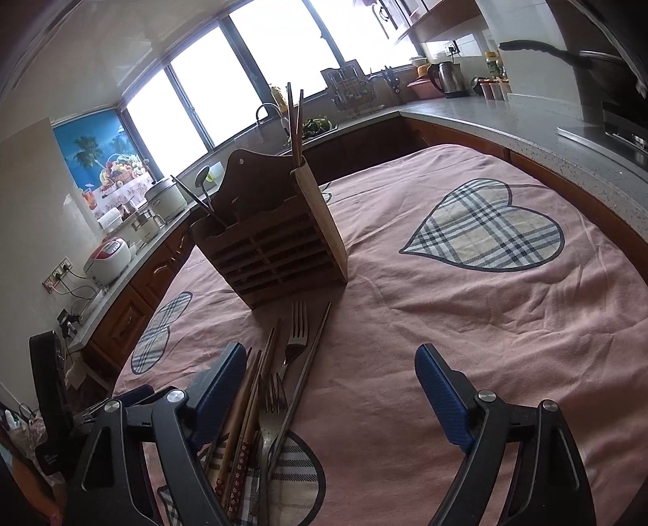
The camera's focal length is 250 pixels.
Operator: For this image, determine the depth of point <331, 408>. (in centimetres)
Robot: 17.4
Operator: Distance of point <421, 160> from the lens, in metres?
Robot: 0.479
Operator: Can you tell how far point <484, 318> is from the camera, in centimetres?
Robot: 17.3
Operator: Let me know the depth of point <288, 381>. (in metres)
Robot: 0.212
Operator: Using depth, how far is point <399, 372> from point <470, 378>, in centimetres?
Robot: 5.5
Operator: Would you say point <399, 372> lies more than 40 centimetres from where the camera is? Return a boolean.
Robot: false
